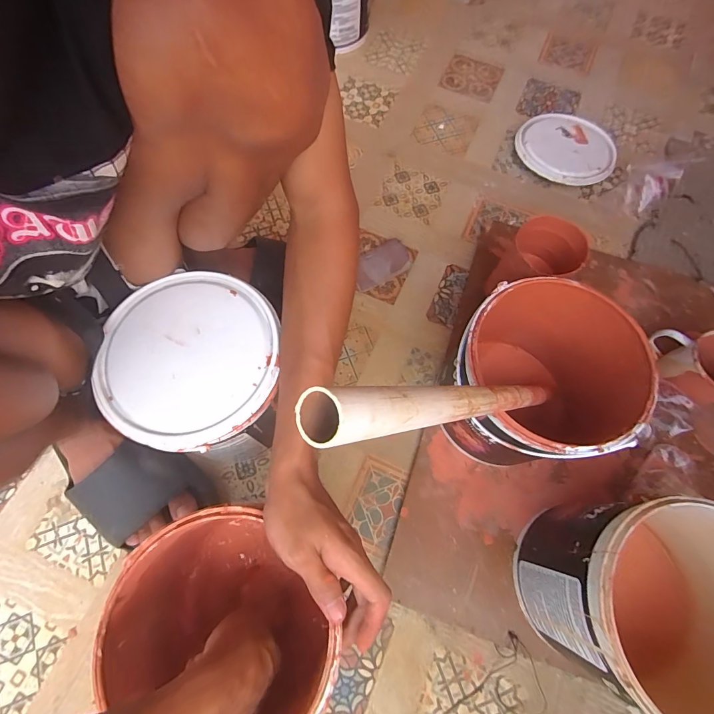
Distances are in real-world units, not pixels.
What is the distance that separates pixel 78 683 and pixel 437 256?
0.710 metres

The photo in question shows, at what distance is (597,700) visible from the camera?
1.423ft

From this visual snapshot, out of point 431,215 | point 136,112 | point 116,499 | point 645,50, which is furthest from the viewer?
point 645,50

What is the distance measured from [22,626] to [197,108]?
58.5 cm

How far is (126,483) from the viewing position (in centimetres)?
42.7

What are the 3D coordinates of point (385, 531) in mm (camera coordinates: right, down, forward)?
(37, 220, 486)

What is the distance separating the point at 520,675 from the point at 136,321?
56.3 cm

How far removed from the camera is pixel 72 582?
1.495ft

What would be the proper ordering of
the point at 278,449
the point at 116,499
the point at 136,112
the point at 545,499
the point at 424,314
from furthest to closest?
the point at 424,314 > the point at 545,499 > the point at 116,499 > the point at 278,449 > the point at 136,112

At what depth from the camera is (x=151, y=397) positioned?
13.71 inches

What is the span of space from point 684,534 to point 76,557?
0.691 m

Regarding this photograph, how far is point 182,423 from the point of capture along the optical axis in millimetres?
341

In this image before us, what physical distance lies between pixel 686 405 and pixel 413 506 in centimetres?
36.8

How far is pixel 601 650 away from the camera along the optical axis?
313 mm

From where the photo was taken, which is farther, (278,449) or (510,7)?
(510,7)

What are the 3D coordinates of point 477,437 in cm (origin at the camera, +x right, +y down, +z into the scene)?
(13.6, 9.2, 43.6)

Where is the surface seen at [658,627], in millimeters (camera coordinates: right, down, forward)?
(331, 297, 423)

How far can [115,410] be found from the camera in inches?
13.62

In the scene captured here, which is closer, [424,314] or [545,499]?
[545,499]

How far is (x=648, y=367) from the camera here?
0.369 meters

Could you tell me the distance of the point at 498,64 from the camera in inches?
31.10

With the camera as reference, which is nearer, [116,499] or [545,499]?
[116,499]

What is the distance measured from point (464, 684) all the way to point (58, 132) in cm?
59.0
